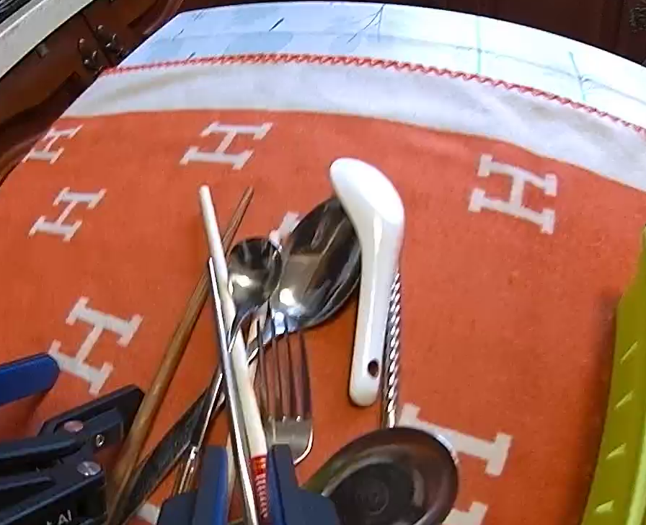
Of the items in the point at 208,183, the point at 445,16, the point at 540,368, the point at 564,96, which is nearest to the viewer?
the point at 540,368

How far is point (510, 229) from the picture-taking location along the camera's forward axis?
0.206 m

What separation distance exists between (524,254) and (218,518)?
0.582 feet

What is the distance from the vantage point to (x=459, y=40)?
32.9cm

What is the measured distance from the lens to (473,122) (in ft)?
0.839

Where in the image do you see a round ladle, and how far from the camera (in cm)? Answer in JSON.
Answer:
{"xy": [388, 489], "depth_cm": 12.5}

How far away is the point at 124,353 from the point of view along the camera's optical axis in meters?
0.191

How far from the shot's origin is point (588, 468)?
5.43 inches

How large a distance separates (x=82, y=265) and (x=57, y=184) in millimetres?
98

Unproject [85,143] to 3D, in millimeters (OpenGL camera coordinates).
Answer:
(-182, 102, -307)

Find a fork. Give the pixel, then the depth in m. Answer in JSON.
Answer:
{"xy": [286, 381], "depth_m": 0.172}

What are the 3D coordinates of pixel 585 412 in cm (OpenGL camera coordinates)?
(11.1, -5.4, -15.1)

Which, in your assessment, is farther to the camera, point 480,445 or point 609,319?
point 609,319

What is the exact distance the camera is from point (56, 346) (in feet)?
0.651

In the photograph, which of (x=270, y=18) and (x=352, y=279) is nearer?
(x=352, y=279)

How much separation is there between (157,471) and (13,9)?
56.0cm

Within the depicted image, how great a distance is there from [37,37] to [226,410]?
0.439 m

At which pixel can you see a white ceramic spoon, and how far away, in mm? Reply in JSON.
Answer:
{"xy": [370, 279], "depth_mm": 178}

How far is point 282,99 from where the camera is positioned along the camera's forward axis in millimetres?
292

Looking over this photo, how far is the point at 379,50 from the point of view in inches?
12.76
